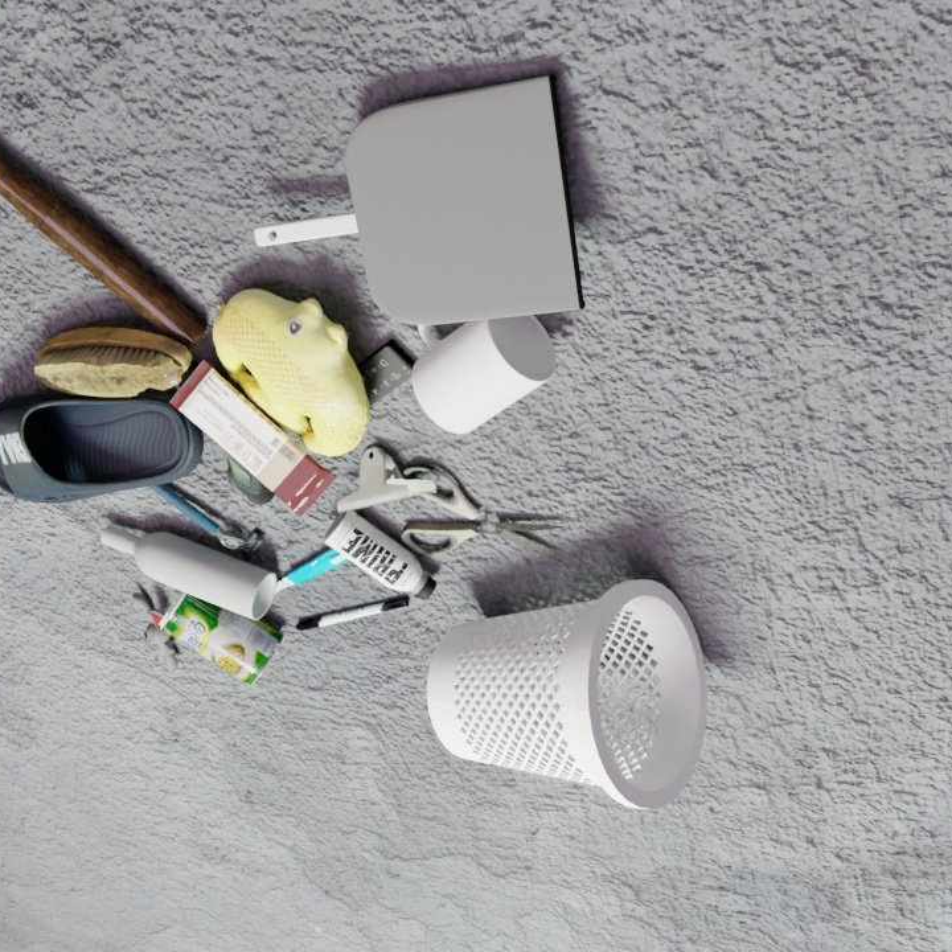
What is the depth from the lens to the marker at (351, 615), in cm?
126.7
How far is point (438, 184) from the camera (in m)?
0.892
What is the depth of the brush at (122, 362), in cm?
111.4
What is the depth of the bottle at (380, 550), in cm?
117.2
